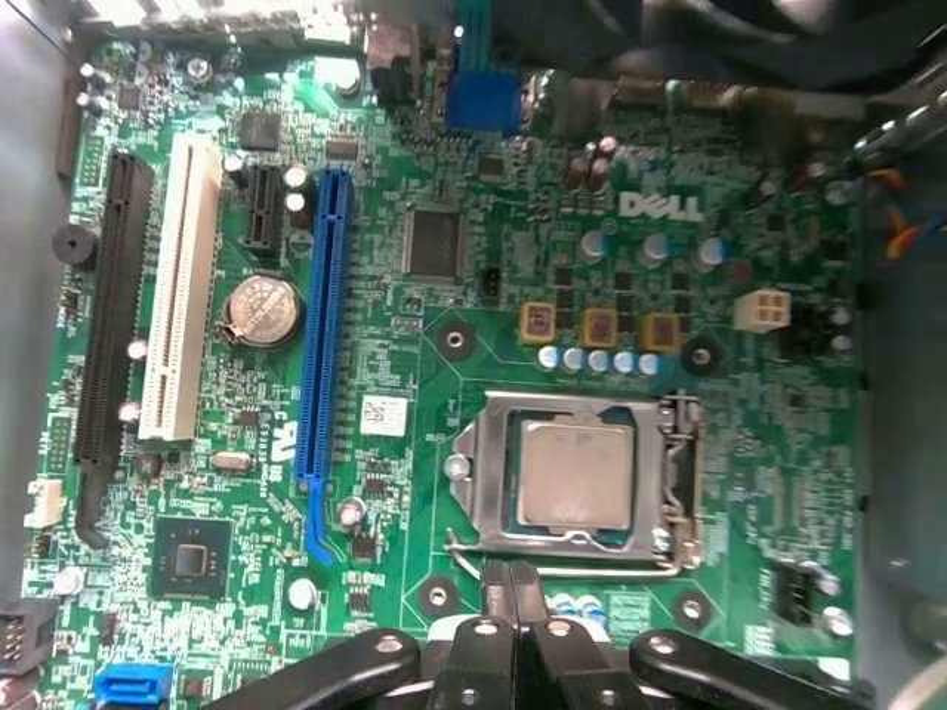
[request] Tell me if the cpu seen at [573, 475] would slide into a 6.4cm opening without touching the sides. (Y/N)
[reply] Y
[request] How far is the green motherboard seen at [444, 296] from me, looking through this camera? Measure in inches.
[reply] 6.9
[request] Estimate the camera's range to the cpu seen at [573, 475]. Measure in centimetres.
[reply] 16.7
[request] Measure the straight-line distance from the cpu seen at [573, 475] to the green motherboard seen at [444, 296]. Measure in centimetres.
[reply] 6.5
